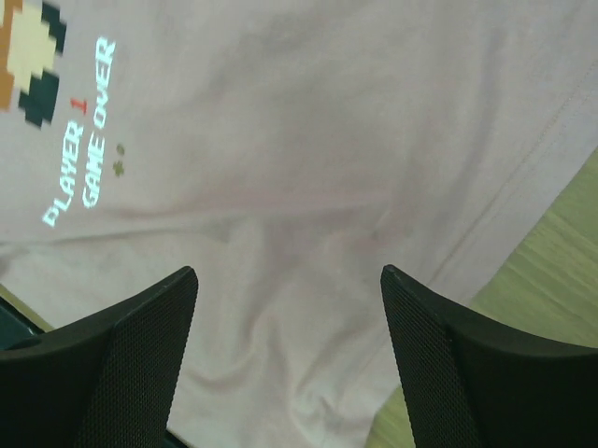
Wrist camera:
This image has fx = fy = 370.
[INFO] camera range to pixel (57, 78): 25 centimeters
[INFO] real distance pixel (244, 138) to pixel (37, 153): 16 centimeters
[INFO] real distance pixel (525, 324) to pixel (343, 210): 13 centimeters
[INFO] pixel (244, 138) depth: 23 centimeters
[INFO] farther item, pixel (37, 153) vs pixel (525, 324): Pixel (37, 153)
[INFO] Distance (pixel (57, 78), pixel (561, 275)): 35 centimeters
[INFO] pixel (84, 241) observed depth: 28 centimeters
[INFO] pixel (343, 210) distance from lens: 23 centimeters
